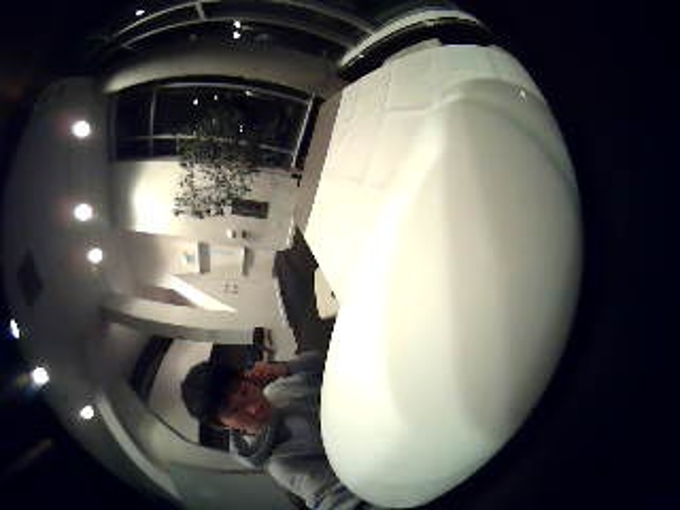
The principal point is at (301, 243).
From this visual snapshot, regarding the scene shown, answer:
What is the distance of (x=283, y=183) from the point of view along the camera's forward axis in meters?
2.83

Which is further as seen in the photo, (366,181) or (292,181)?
(292,181)

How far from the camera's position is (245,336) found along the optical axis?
281.7cm

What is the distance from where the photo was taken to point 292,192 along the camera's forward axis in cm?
293.8

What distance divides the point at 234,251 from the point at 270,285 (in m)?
1.27

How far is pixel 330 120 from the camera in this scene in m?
0.77

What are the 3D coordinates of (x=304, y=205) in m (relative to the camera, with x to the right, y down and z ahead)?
(0.023, -0.249, 1.045)

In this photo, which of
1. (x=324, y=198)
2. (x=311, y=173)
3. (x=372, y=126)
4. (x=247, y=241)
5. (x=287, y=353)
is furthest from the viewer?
(x=247, y=241)

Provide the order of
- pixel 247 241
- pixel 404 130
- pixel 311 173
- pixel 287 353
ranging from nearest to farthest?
pixel 404 130 < pixel 311 173 < pixel 287 353 < pixel 247 241

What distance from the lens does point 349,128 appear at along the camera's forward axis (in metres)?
0.60

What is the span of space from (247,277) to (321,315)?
9.949 ft

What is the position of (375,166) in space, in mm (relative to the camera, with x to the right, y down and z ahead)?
(231, -242, 461)

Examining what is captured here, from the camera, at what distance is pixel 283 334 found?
2.78 meters

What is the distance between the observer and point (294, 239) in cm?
322.2

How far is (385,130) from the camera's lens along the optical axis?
1.334ft

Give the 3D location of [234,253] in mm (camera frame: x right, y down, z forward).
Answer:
(-1504, 236, 3551)

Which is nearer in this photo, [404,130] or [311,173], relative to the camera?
[404,130]

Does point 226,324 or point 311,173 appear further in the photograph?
point 226,324

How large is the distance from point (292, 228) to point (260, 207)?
0.77 metres

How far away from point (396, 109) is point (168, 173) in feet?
10.80

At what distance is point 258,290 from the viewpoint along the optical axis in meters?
3.93

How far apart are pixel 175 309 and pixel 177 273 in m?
1.10

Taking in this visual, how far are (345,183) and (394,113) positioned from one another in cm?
31.3
